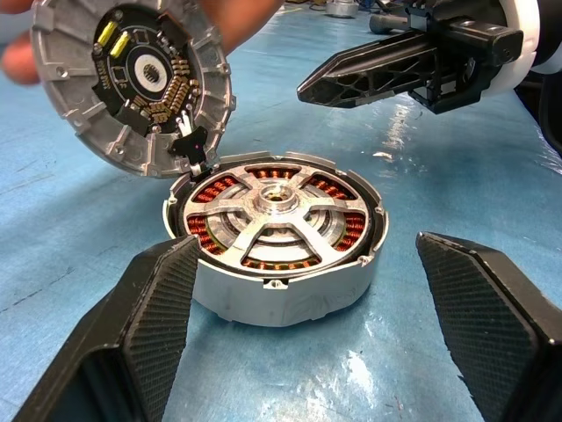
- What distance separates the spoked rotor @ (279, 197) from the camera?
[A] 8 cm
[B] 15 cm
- [B] 15 cm
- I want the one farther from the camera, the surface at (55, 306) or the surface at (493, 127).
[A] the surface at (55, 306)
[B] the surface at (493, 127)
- [B] the surface at (493, 127)
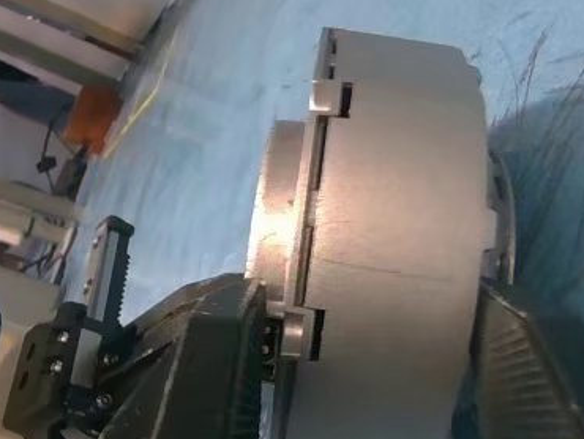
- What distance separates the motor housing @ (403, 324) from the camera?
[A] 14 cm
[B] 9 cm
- [B] 9 cm
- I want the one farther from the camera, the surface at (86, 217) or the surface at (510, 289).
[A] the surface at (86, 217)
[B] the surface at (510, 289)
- [A] the surface at (86, 217)
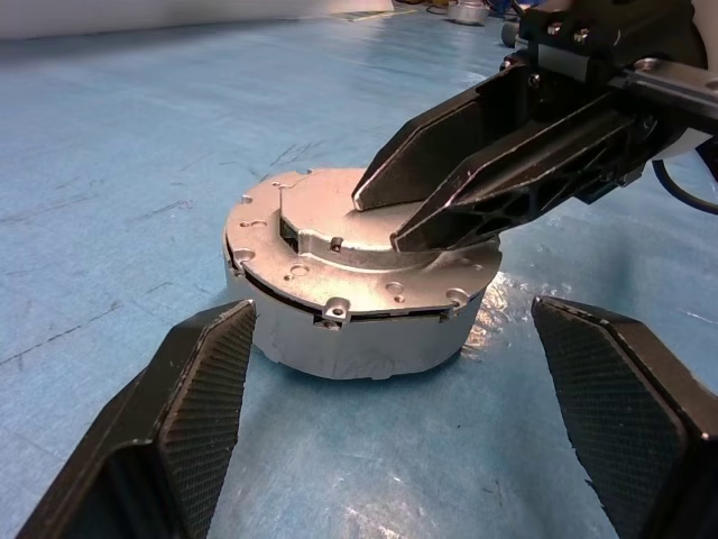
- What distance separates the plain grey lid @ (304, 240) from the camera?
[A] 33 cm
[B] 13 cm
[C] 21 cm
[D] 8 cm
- [B] 13 cm
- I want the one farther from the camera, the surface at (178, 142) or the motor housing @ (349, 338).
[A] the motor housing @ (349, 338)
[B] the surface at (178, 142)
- [B] the surface at (178, 142)
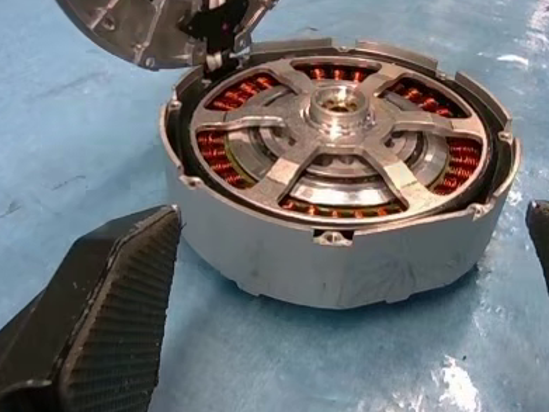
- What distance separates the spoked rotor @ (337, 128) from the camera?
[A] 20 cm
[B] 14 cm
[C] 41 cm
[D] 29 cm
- [B] 14 cm
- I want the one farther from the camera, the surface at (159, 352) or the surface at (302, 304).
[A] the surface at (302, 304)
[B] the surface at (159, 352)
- [A] the surface at (302, 304)
